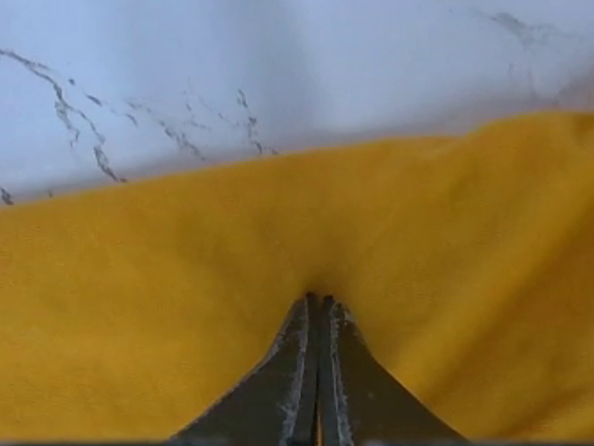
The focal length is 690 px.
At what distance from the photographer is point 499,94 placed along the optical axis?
14.7 centimetres

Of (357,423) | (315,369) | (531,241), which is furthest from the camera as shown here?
(531,241)

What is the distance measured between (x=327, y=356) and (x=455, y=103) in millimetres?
66

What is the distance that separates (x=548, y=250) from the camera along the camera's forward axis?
141 mm

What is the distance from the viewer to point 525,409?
0.14 metres

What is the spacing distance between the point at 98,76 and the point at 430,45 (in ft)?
0.23

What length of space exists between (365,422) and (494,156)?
0.249ft

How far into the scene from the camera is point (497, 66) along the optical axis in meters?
0.15

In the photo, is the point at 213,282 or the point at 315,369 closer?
the point at 315,369

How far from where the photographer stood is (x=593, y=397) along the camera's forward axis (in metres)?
0.14

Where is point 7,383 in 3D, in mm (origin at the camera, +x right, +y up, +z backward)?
(-60, -34, -147)

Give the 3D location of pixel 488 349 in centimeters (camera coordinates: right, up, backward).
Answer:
(4.1, -2.7, -14.5)

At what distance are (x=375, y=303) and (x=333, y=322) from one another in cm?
1.9

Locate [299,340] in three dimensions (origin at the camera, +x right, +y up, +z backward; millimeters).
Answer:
(1, -20, -119)

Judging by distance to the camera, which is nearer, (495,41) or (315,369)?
(315,369)

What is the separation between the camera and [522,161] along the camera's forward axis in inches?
5.54

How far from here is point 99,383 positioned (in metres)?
0.15

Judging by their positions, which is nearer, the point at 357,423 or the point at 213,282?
the point at 357,423

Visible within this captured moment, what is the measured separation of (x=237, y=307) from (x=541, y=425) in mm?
69

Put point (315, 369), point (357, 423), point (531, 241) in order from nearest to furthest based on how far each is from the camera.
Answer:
point (357, 423), point (315, 369), point (531, 241)

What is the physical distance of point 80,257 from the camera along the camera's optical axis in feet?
0.47

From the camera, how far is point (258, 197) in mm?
144

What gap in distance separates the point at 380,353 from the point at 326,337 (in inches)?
1.12
